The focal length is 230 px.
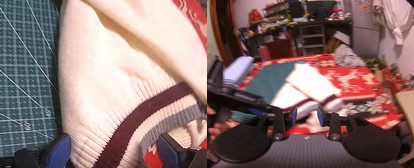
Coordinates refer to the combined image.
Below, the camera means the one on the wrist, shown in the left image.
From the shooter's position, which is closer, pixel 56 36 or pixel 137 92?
pixel 137 92

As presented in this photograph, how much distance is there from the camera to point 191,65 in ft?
0.725

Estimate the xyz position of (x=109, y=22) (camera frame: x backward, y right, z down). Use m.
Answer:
(-0.210, 0.005, -0.058)

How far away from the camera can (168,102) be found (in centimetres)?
20.5

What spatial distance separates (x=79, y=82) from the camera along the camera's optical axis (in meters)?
0.184

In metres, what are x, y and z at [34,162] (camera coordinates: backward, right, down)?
(-0.089, -0.029, 0.033)

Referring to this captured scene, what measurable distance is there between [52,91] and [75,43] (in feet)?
0.159

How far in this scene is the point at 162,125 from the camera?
7.68 inches

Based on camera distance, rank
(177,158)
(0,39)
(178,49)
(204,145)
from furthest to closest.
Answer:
1. (204,145)
2. (178,49)
3. (0,39)
4. (177,158)

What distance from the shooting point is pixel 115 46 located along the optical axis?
0.673 ft

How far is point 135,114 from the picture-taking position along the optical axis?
18.6 centimetres

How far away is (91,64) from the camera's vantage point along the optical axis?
19.1cm

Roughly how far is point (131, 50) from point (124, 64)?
18mm

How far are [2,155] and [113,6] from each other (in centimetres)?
16.3

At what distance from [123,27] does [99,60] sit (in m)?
0.041

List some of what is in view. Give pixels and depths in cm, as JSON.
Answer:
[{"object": "red patterned cloth", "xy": [204, 25], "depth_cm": 45.5}]

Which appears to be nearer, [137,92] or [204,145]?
[137,92]

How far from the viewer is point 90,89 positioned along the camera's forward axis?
183mm
